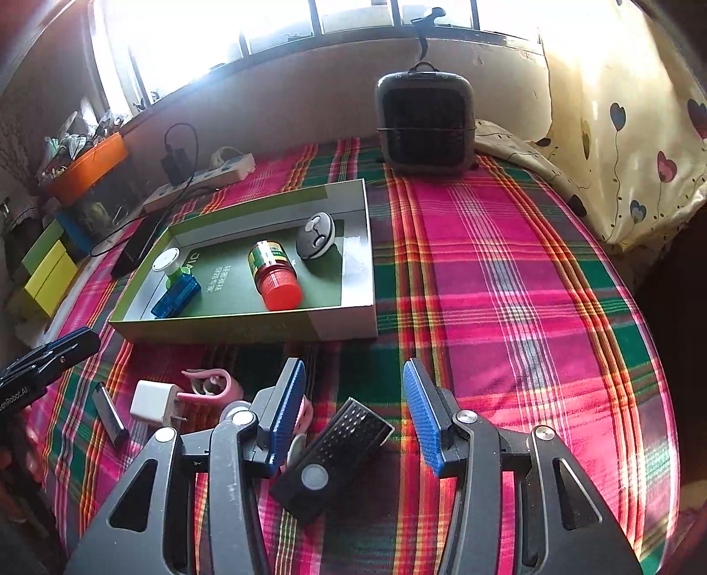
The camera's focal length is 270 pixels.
Length of the straight line joining the point at <235, 312> and the point at <357, 228>?
a) 8.7 centimetres
b) 13.1 centimetres
b

Tell me how far into the scene the point at <488, 301> sits, measured from the camera.
a) 17.6 centimetres
b) 25.6 centimetres
a

I'd like to know the distance between the point at <362, 277> and the point at <237, 389>.
a) 22.7 centimetres
b) 12.0 centimetres
b

what is distance between the point at <239, 159> and the point at <315, 202>
a) 28.2 centimetres
b) 44.4 centimetres
a

From this vantage point, how far off is the point at <357, 228>?
a) 24.5 centimetres
b) 37.6 centimetres
c) 88.2 centimetres
d) 57.6 centimetres
a

Of the point at <237, 389> and the point at <235, 312>, which one is farther from the camera?
a) the point at <235, 312>
b) the point at <237, 389>
a

Distance of the point at <239, 159> from camera < 70 centimetres?
a) No
b) Yes
b

Is the point at <315, 202> nearer to the camera than the point at <362, 277>, or the other way round?
a) the point at <315, 202>
b) the point at <362, 277>
b

